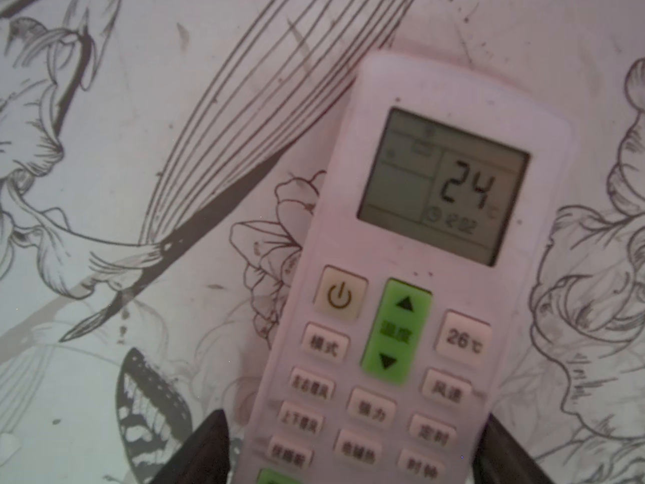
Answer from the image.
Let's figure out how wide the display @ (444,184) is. Approx. 0.033 meters.
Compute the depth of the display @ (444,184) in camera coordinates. Approx. 0.078 meters.
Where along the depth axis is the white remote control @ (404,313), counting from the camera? Approx. 0.078 meters.
